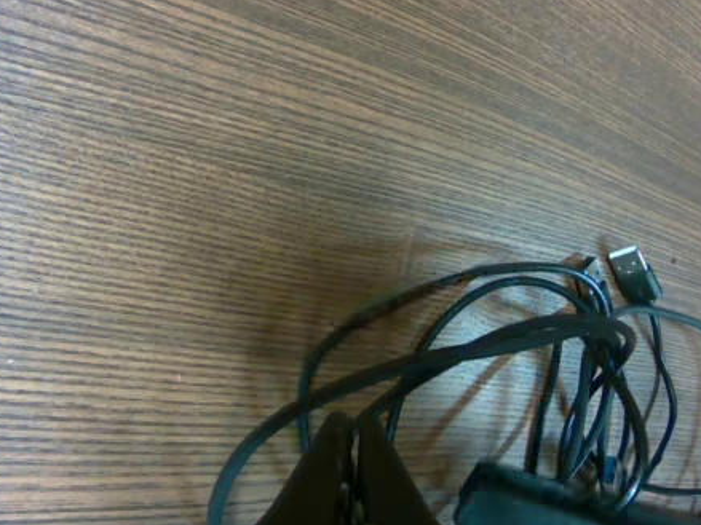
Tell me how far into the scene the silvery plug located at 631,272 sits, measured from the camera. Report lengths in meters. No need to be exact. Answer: Estimated at 0.23 m.
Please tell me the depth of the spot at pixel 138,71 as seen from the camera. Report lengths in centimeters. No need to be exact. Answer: The camera is 13 cm from the spot at pixel 138,71.
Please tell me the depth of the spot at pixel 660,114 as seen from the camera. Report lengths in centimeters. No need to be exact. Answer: About 24 cm from the camera.
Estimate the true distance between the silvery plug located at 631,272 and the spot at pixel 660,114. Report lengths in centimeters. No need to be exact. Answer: They're about 8 cm apart.
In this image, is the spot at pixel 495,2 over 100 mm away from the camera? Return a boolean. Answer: true
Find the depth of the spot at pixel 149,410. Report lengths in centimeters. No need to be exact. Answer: Approximately 14 cm.
